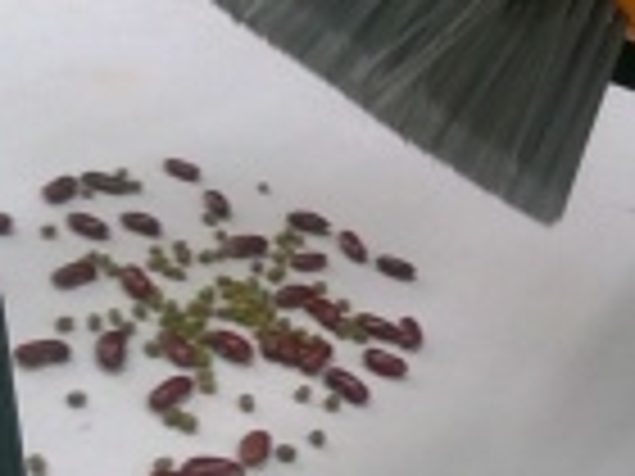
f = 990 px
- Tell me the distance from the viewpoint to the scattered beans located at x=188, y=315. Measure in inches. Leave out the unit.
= 12.9
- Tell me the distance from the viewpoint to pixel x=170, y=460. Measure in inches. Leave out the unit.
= 10.6
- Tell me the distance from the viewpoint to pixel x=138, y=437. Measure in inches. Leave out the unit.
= 10.9
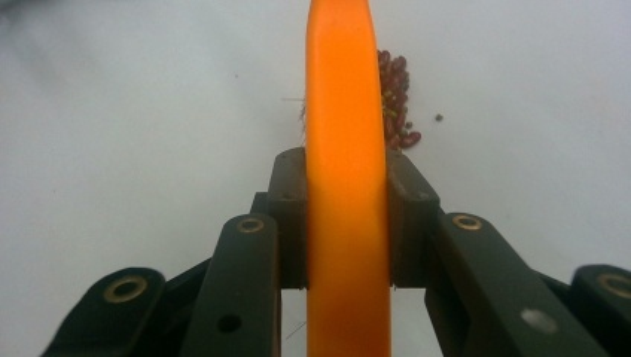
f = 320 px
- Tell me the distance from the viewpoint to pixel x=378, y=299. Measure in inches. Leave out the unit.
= 3.2
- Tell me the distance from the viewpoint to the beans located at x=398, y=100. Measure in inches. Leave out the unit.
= 8.2
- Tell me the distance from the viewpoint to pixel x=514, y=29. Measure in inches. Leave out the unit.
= 8.9
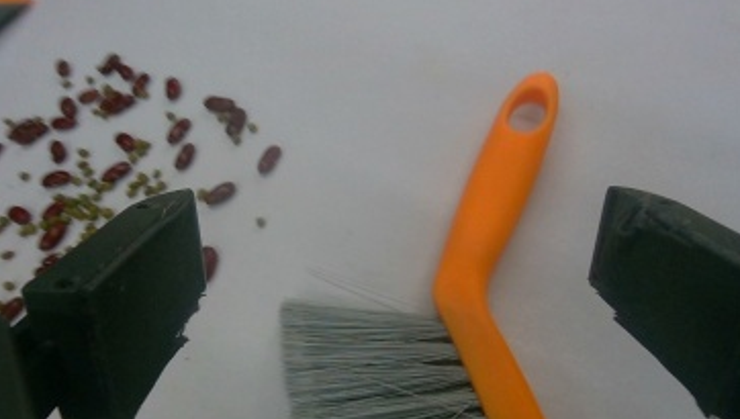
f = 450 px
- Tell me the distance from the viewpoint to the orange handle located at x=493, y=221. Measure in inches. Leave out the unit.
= 6.6
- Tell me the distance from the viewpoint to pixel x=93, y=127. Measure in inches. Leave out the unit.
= 9.9
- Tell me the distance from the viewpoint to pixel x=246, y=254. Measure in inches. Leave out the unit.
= 7.7
